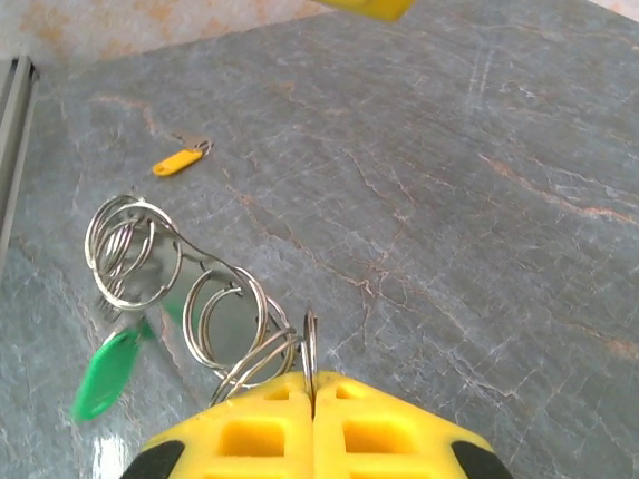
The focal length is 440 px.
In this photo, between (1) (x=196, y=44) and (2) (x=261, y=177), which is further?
(1) (x=196, y=44)

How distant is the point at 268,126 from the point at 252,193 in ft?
0.314

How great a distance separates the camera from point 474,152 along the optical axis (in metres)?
0.375

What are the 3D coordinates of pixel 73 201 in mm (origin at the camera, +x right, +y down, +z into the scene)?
(-210, -33, 367)

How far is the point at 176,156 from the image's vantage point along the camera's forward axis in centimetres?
39.1

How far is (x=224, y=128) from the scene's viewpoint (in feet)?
1.393

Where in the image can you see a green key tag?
(106,373)

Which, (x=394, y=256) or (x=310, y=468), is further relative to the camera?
(x=394, y=256)

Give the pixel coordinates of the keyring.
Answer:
(310, 348)

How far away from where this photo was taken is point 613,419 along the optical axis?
224 mm

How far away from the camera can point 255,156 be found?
1.281 ft

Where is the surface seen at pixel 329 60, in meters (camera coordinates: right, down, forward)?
(0.012, -0.209, 0.505)

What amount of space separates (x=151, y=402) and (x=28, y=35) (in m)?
0.555

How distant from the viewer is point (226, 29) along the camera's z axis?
634mm

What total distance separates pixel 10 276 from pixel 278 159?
22.4cm

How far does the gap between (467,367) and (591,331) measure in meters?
0.079

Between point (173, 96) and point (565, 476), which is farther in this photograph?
point (173, 96)

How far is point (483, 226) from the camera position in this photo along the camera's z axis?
1.039 feet

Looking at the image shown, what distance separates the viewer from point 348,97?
448 millimetres
